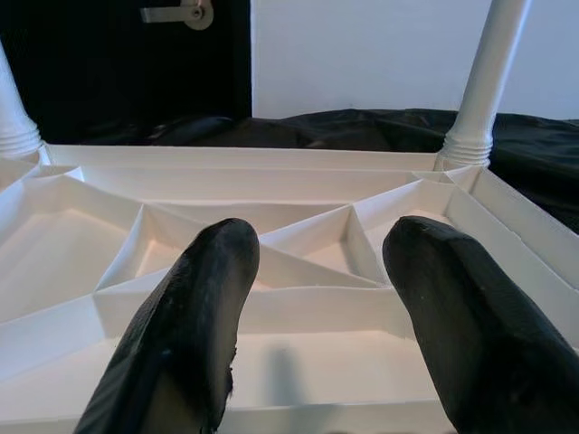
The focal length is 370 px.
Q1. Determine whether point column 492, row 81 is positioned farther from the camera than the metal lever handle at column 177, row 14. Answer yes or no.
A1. No.

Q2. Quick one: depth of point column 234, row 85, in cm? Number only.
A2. 63.6

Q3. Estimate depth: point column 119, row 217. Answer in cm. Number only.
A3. 27.4

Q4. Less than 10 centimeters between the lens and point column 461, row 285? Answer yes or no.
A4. Yes.

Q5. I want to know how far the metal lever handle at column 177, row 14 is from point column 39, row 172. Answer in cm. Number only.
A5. 42.0

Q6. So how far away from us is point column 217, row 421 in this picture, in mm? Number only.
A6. 70

